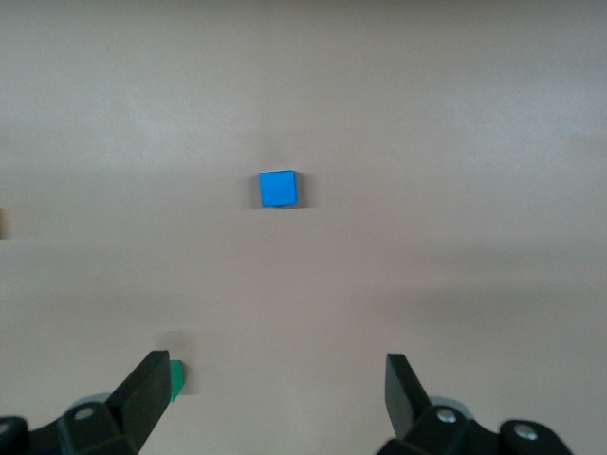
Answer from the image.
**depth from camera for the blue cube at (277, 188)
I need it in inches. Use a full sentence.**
Relative to the camera, the blue cube at (277, 188) sits at a depth of 20.7 inches.

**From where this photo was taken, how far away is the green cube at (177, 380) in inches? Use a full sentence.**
The distance between the camera and the green cube at (177, 380) comes out to 23.3 inches.

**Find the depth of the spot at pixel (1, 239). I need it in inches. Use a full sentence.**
From the lens, the spot at pixel (1, 239) is about 23.7 inches away.

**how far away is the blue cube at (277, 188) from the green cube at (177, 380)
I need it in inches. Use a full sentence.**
The straight-line distance between the green cube at (177, 380) and the blue cube at (277, 188) is 14.0 inches.

